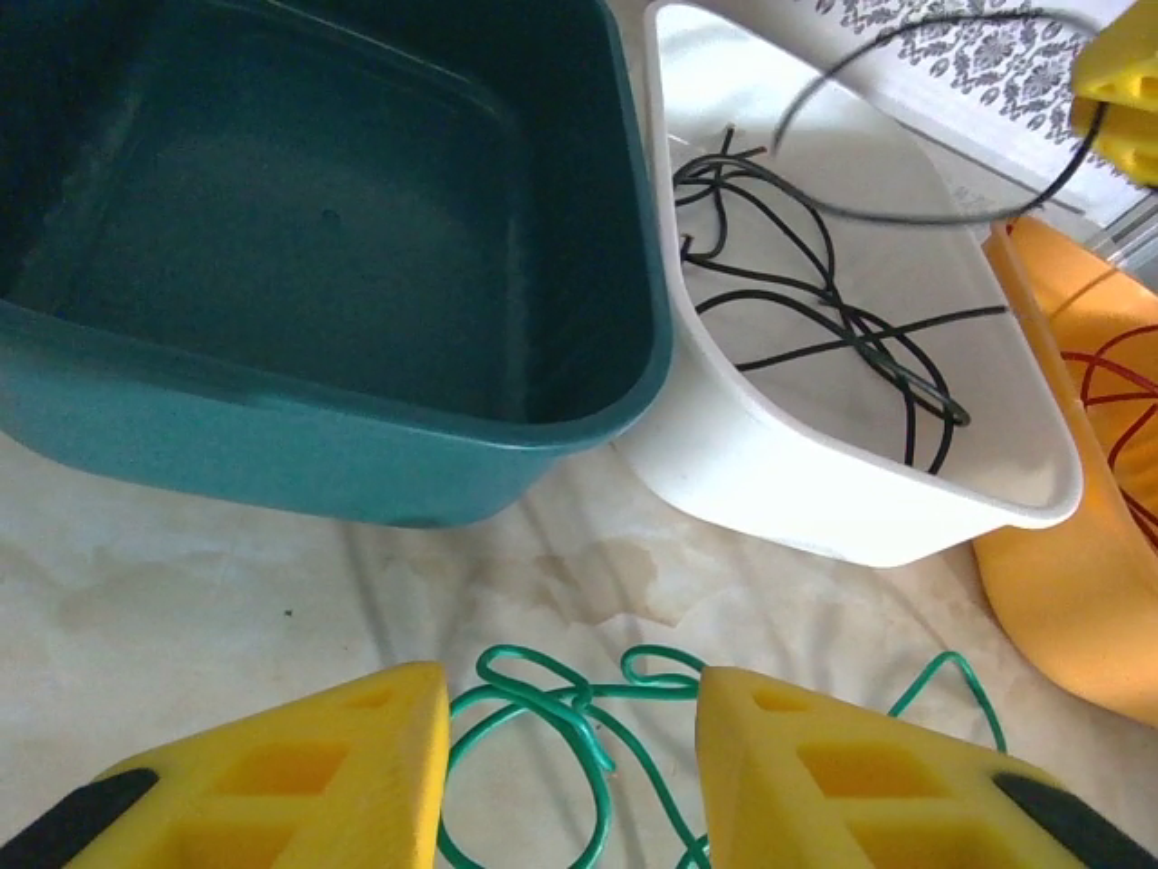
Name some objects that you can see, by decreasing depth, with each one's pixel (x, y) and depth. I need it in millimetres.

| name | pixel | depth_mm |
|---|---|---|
| red wire | [1146, 520] | 357 |
| orange plastic bin | [1077, 598] | 241 |
| teal plastic bin | [393, 261] | 235 |
| white plastic bin | [804, 453] | 182 |
| green wire | [570, 710] | 168 |

